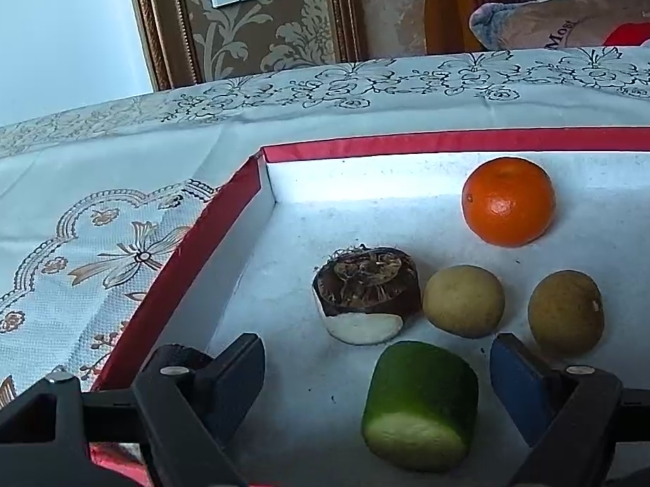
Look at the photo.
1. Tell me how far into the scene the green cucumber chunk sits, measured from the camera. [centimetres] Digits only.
13.4
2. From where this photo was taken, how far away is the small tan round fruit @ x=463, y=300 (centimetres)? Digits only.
18.4
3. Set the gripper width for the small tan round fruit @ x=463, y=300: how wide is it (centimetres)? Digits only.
3.0
